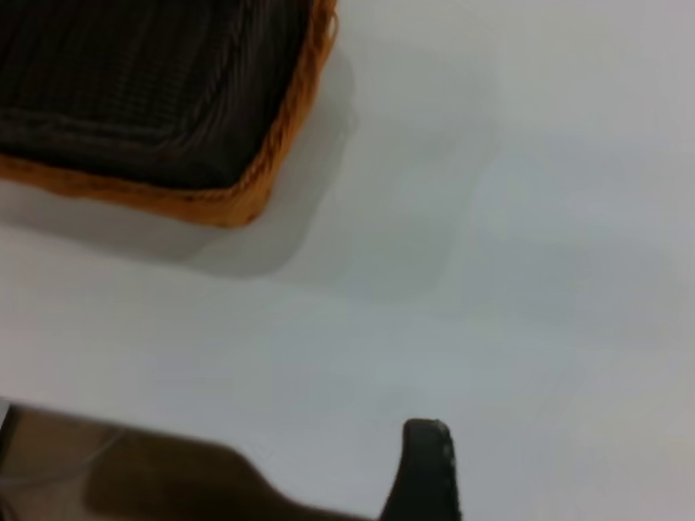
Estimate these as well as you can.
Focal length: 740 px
depth from camera for the brown basket @ <255, 177>
Answer: Approximately 45.4 centimeters.
Depth to the black basket @ <121, 65>, please.
Answer: Approximately 55.2 centimeters.
Work out how far the spot at <86, 48> is from the camera's viewpoint.
Answer: Approximately 56.0 centimeters.
Estimate how far the black basket @ <121, 65> lies from the brown basket @ <255, 177> in the physical scene.
Answer: Approximately 17.4 centimeters.
